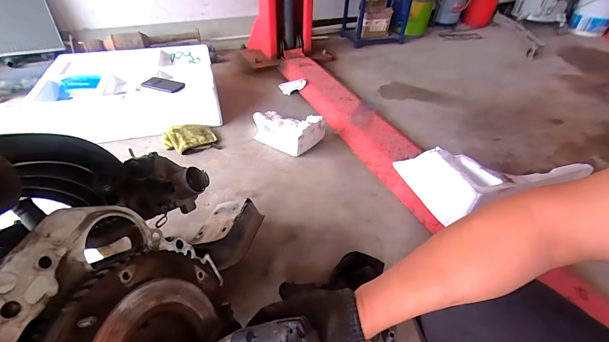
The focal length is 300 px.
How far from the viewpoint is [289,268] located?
796mm

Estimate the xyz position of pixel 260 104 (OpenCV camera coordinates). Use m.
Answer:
(-0.201, -0.309, 1.391)

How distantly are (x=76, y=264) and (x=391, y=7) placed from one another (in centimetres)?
280.6

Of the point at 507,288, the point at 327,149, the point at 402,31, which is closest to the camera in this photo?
the point at 507,288

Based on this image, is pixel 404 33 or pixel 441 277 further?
pixel 404 33

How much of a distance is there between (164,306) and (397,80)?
184.7 centimetres

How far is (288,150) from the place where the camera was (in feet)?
3.929

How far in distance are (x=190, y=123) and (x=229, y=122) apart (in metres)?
0.167

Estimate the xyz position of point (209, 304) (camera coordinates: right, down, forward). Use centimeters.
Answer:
(-13.2, 18.5, 41.7)

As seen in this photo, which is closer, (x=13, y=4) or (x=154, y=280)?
(x=154, y=280)

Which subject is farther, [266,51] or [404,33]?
[404,33]

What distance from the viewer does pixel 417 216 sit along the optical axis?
95.2cm

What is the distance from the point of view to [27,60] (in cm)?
154.8

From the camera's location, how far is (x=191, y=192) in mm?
526

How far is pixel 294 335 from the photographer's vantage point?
0.296 m

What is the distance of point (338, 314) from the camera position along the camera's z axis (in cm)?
34.6

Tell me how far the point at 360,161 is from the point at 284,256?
0.534 m

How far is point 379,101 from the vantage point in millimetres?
1573

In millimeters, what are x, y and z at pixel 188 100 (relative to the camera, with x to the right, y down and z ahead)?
(-476, -291, 1236)

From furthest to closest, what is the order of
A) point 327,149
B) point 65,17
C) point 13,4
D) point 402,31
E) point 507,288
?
point 402,31 → point 65,17 → point 13,4 → point 327,149 → point 507,288

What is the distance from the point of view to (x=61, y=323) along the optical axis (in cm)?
26.5

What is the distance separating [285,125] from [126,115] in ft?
2.128

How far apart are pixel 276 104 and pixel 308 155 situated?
397mm
